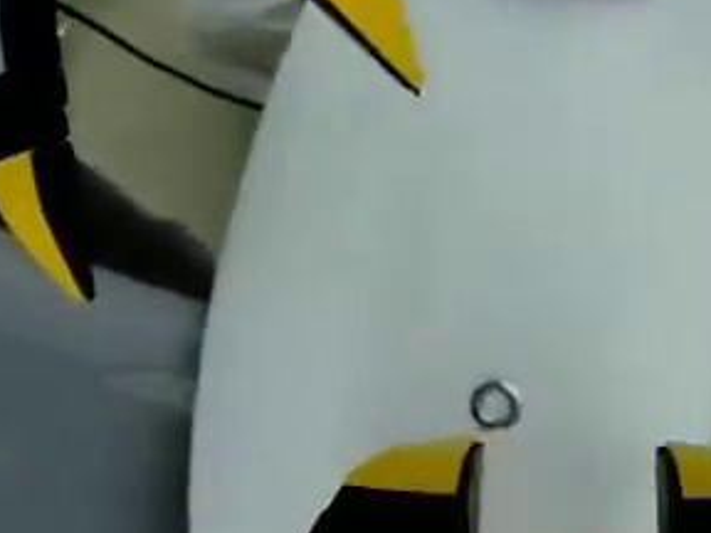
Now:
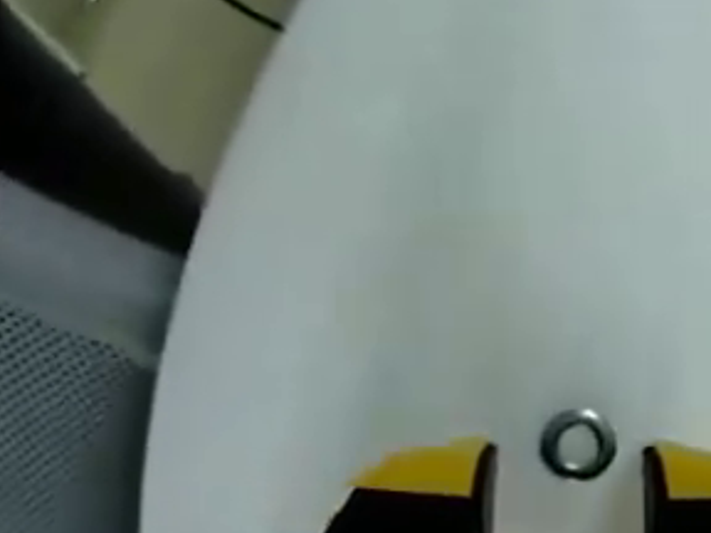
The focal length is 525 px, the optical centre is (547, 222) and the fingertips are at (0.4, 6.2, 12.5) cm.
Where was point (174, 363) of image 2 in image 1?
[210, 388]
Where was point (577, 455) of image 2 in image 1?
[493, 411]
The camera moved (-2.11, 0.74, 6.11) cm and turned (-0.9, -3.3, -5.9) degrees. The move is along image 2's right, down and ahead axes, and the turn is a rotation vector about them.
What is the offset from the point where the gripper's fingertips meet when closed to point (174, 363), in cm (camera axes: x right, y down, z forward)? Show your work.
In image 1: (210, 388)
Lens distortion: too large to triangulate
Depth ≈ 13.6 cm
Right of the camera ≈ -12.3 cm
Down from the camera ≈ 4.7 cm
Offset = (right, down, depth) - fingertips = (-12.3, 4.7, 13.6) - (0.4, 6.2, 12.5) = (-12.7, -1.5, 1.1) cm
Between the fingers? no
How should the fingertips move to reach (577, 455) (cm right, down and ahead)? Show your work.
In image 1: (493, 411)
Lens distortion: too large to triangulate
Depth ≈ 12.6 cm
Right of the camera ≈ 0.8 cm
Down from the camera ≈ 6.0 cm
Offset = (right, down, depth) - fingertips = (0.8, 6.0, 12.6) - (0.4, 6.2, 12.5) = (0.4, -0.2, 0.1) cm
Between the fingers? yes
